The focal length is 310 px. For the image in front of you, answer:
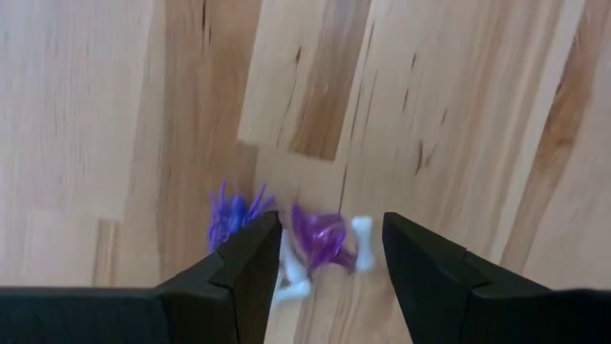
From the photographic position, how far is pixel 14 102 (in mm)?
127

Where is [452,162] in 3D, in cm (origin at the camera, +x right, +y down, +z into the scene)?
(6.3, -0.5, 13.4)

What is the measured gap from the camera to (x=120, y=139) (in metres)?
0.131

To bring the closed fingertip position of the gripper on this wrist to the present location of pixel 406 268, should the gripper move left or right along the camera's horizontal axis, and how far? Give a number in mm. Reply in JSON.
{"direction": "right", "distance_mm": 17}

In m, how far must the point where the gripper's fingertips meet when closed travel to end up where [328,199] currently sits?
0.028

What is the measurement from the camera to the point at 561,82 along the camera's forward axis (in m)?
0.130

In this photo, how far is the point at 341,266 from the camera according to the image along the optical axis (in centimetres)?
14.0

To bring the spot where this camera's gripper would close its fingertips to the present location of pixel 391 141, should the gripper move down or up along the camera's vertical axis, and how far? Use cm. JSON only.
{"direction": "up", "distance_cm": 3.3}

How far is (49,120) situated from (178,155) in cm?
5.6

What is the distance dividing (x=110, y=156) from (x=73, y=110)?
0.024 m

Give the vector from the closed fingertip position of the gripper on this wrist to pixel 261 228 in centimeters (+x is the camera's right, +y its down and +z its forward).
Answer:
(-2.3, -0.4, -2.2)

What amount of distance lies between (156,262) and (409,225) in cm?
11.2

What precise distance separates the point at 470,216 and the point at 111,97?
163 millimetres

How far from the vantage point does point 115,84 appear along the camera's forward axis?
0.417 ft

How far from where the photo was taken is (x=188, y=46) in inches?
4.94

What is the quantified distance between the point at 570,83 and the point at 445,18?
61 millimetres

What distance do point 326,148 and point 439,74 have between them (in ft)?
0.185

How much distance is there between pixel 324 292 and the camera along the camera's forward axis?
142mm

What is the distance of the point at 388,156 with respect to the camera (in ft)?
0.438

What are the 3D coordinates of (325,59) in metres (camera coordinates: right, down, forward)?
(0.007, -0.047, 0.127)

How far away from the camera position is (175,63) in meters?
0.126

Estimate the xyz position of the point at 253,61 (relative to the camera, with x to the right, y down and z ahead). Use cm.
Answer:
(-2.2, -4.6, 12.7)
